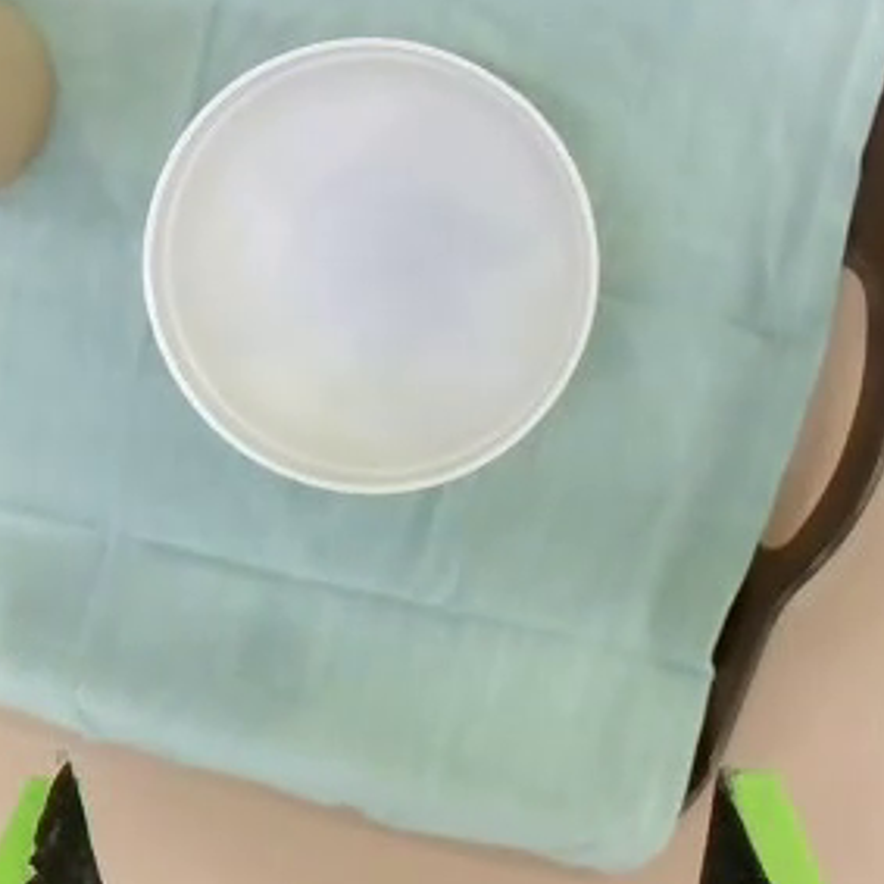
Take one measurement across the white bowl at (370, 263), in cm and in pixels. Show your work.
Real size: about 11.8 cm
Edge pixels: (370, 39), (370, 495)
Size in pixels = 495 - 39 = 456 px
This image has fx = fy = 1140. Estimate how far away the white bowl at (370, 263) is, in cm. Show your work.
Depth = focal length * real size / size in pixels = 1140 * 11.8 / 456 = 29.5 cm
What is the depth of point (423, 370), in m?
0.33
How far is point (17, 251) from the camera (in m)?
0.34
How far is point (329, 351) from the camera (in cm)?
32.4
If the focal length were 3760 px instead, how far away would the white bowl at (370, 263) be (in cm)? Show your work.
Depth = focal length * real size / size in pixels = 3760 * 11.8 / 456 = 97.3 cm
